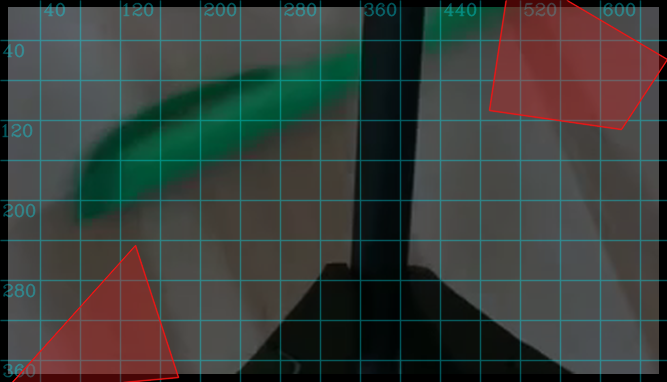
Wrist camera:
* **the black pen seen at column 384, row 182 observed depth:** 94 mm
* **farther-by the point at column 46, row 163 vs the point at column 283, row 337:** 63 mm
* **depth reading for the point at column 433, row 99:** 152 mm
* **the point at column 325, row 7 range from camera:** 147 mm
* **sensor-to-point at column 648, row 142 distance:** 161 mm
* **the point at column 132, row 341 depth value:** 146 mm
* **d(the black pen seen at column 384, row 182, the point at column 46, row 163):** 89 mm
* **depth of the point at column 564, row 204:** 159 mm
